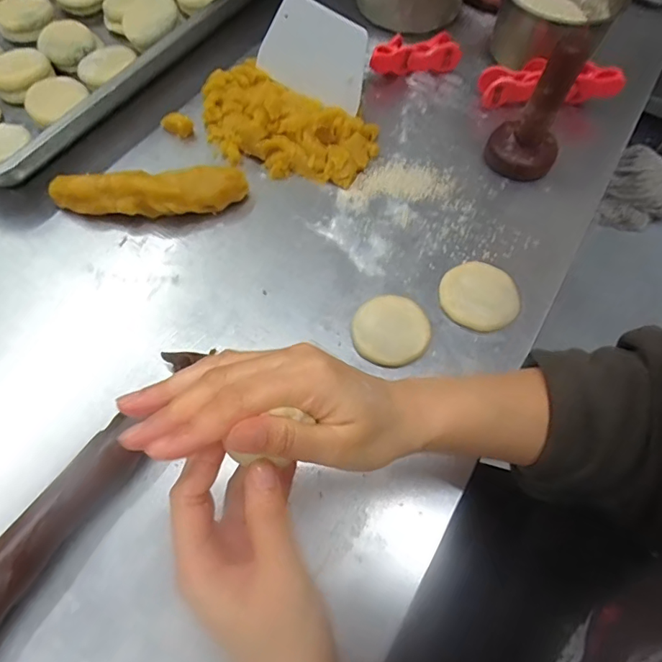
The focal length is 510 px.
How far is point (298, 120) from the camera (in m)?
0.511
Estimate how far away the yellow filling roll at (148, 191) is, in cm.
48.1
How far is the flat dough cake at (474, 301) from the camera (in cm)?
45.0
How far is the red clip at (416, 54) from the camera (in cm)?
57.5
